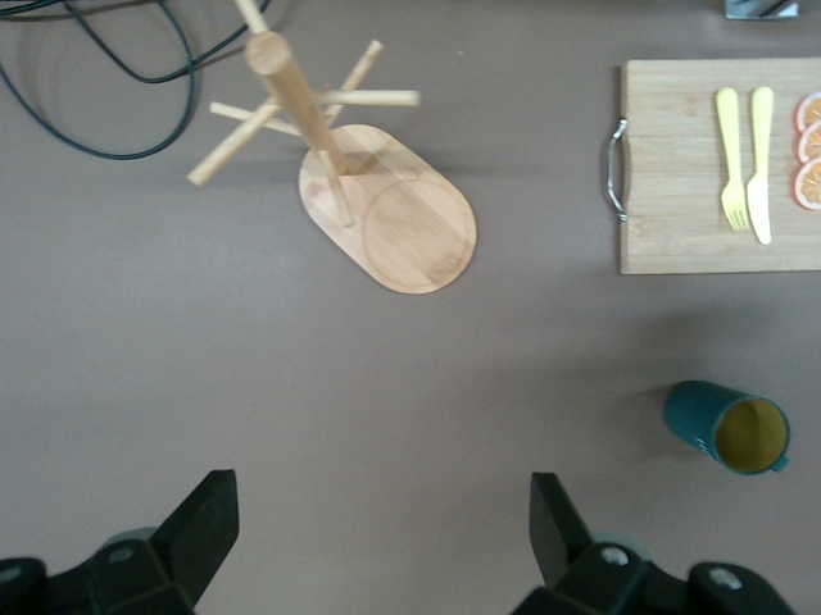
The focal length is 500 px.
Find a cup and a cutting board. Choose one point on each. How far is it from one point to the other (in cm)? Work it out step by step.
Cup: at (739, 428), depth ≈ 56.0 cm
Cutting board: at (676, 231), depth ≈ 56.5 cm
Gap in the image plane ≈ 23.6 cm
Depth gap = 56.5 − 56.0 = 0.5 cm
Total distance = √(gap in the image plane² + depth gap²) = √(23.6² + 0.5²) = 23.6 cm
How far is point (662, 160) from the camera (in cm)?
55.9
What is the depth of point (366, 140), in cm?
55.6
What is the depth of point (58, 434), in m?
0.580
